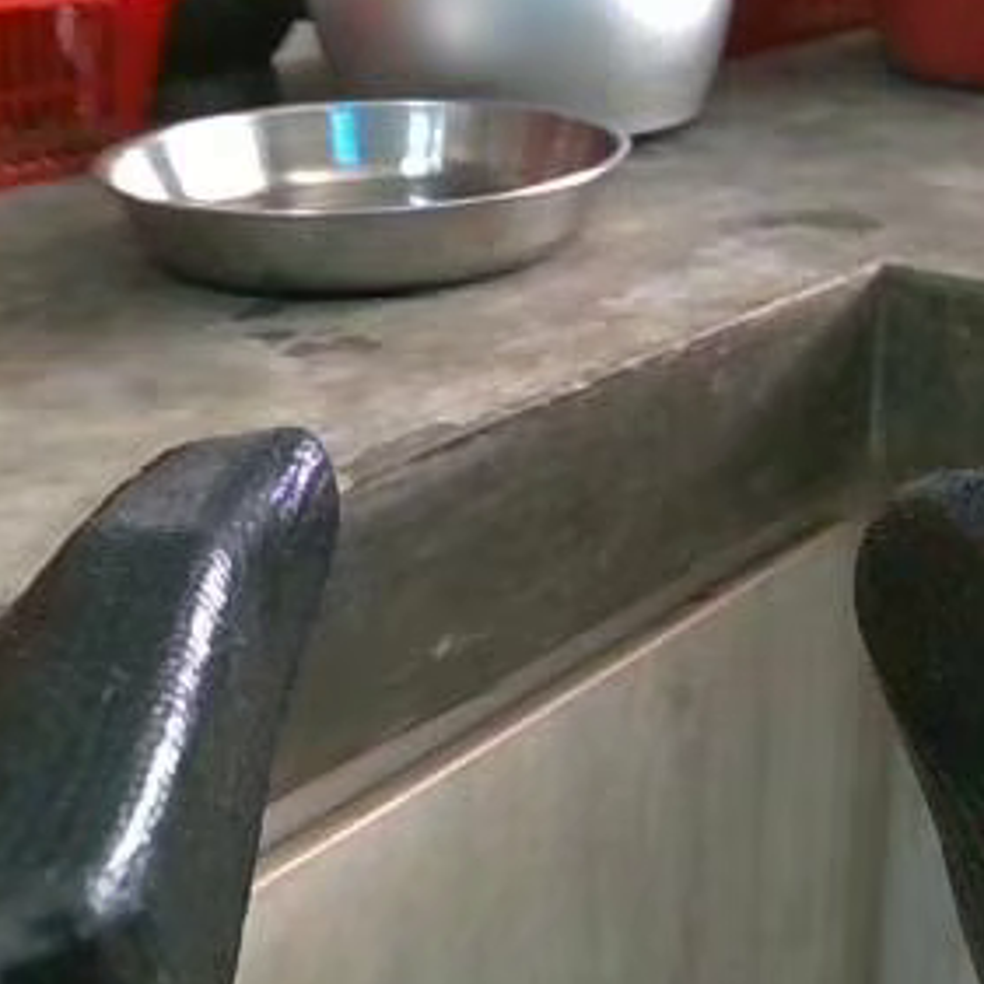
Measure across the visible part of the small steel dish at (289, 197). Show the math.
Actual size ≈ 15.3 cm
Edges: (120, 197), (590, 197)
Size in the image = 590 - 120 = 470 px
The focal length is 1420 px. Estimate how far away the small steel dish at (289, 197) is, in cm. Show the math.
Depth = focal length * actual size / size in the image = 1420 * 15.3 / 470 = 46.2 cm
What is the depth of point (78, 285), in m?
0.49
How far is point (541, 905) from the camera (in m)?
0.43
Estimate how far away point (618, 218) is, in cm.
54.0
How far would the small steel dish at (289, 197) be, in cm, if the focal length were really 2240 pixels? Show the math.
Depth = focal length * actual size / size in the image = 2240 * 15.3 / 470 = 72.9 cm
